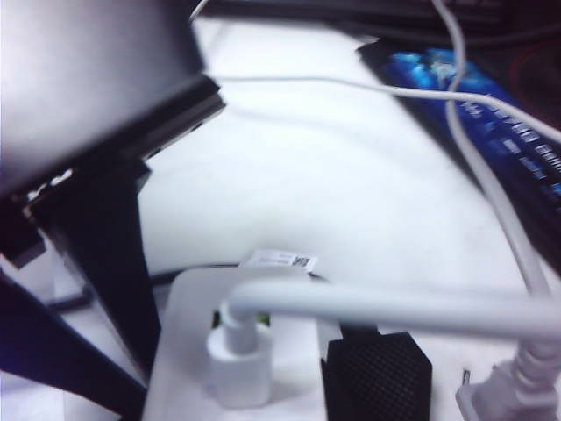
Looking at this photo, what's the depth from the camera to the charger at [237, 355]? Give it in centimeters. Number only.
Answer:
7.9
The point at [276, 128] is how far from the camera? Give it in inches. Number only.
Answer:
10.7
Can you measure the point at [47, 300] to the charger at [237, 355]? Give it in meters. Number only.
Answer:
0.164
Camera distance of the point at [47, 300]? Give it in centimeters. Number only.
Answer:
20.0
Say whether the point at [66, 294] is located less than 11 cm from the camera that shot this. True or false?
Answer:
False.
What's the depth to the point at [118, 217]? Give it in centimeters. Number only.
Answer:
11.4
